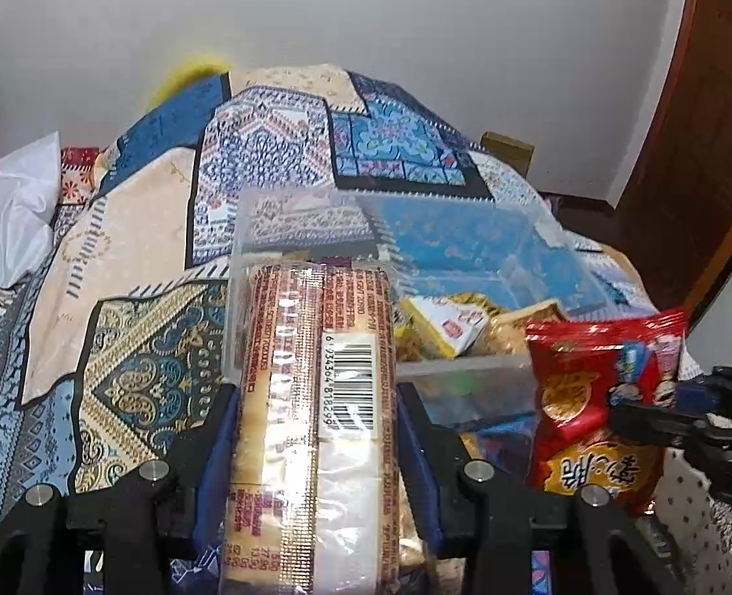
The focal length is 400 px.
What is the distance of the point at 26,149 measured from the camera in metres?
0.578

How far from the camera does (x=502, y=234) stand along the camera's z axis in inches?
16.78

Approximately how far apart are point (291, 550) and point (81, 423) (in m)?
0.191

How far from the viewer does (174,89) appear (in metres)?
1.113

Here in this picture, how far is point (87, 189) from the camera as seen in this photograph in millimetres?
647

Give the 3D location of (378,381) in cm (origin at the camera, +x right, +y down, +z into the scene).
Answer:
(0.4, 2.3, 10.7)

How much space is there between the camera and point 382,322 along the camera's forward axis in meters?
0.119

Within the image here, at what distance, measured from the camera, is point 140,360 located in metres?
0.237

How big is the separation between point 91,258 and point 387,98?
1.642ft

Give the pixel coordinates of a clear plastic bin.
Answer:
(461, 370)

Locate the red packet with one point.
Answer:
(599,393)

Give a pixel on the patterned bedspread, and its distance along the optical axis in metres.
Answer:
(134, 275), 0.300 metres

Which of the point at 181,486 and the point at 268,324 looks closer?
the point at 181,486

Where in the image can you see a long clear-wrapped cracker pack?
(318,393)

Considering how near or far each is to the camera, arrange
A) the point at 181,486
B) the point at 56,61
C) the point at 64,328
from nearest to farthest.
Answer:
the point at 181,486
the point at 64,328
the point at 56,61

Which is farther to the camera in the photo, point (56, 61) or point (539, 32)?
point (539, 32)

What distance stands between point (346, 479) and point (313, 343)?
38mm

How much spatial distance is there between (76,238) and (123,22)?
111.6cm

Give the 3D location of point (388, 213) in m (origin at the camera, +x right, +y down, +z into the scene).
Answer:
(0.023, -0.082, 0.391)

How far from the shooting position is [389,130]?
21.75 inches

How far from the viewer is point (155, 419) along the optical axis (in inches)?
8.46
